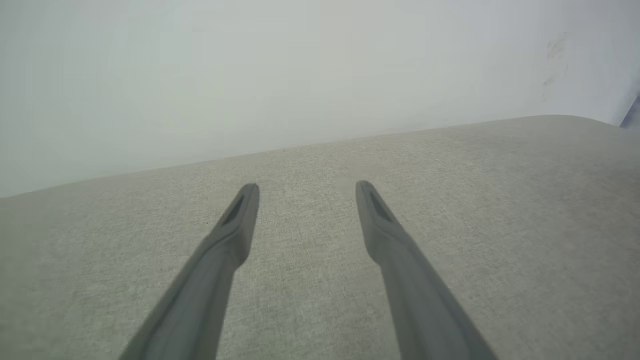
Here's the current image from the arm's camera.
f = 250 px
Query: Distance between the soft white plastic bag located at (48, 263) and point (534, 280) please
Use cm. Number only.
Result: Not in frame.
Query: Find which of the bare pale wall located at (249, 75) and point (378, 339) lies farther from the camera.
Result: bare pale wall located at (249, 75)
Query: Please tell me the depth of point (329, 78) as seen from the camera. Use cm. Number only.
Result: 48.8
